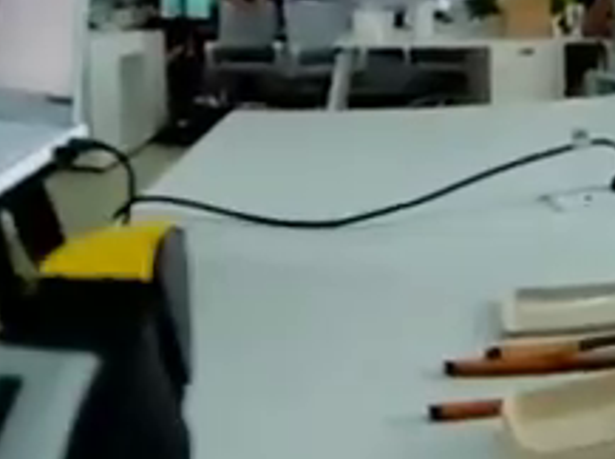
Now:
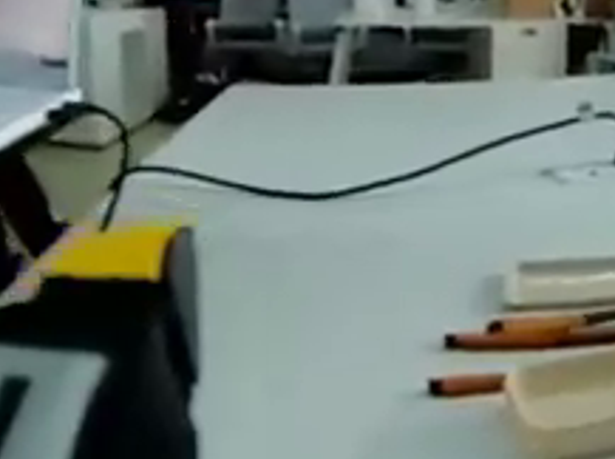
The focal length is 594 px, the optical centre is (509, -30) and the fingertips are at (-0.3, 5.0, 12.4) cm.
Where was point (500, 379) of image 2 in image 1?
[497, 404]
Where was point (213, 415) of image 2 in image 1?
[207, 417]
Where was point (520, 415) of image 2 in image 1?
[515, 438]
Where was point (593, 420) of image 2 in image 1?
[588, 442]
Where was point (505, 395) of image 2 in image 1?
[502, 419]
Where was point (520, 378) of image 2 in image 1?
[516, 402]
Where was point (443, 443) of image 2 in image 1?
out of view
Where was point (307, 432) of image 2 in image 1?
[310, 455]
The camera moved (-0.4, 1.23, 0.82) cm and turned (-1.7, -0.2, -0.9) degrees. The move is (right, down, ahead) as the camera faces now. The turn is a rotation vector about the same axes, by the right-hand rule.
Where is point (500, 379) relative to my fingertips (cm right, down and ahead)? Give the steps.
Same point in image 1: (497, 404)
Lens distortion: too large to triangulate
Depth ≈ 24.4 cm
Right of the camera ≈ -0.4 cm
Down from the camera ≈ 20.3 cm
Offset = (right, down, depth) − fingertips = (-0.4, 20.3, 24.4) − (-0.3, 5.0, 12.4) = (-0.1, 15.3, 12.0) cm
Between the fingers? no
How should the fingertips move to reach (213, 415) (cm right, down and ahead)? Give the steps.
Same point in image 1: (207, 417)
Lens distortion: too large to triangulate
Depth ≈ 19.1 cm
Right of the camera ≈ -13.7 cm
Down from the camera ≈ 20.6 cm
Offset = (right, down, depth) − fingertips = (-13.7, 20.6, 19.1) − (-0.3, 5.0, 12.4) = (-13.4, 15.6, 6.7) cm
Between the fingers? no
